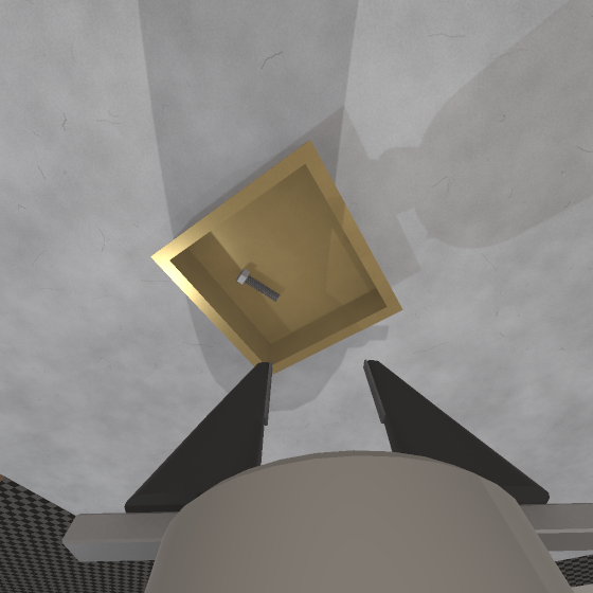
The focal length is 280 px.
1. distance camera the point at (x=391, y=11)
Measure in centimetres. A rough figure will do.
12
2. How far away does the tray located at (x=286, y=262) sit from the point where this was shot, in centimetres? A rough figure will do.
18
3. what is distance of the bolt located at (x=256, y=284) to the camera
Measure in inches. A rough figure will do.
7
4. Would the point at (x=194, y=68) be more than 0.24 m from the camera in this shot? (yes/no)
No.
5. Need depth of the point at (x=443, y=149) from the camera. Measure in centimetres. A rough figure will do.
15
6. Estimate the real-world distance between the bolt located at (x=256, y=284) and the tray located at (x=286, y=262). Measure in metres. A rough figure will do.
0.02
